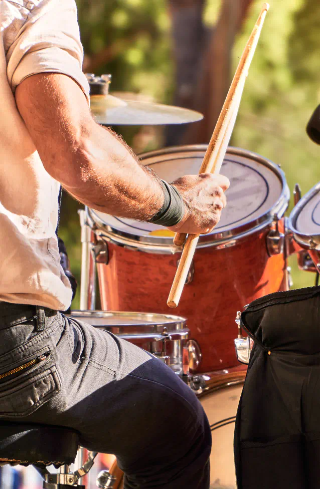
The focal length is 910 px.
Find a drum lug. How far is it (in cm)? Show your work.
Location: (275, 239)
Edge pixels: (272, 255), (276, 214)
Size in the image = √((276 - 272)² + (255 - 214)²) = 41 px
Actual size ≈ 8.2 cm
Distance from the camera = focal length × actual size / size in the image = 910 × 8.2 / 41 = 182.0 cm
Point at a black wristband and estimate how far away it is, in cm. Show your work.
Location: (169, 207)
Edge pixels: (166, 227), (173, 185)
Size in the image = √((173 - 166)² + (227 - 185)²) = 43 px
Actual size ≈ 5.4 cm
Distance from the camera = focal length × actual size / size in the image = 910 × 5.4 / 43 = 114.3 cm
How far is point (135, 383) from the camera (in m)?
1.177
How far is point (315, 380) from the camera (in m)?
1.073
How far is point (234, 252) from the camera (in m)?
1.732
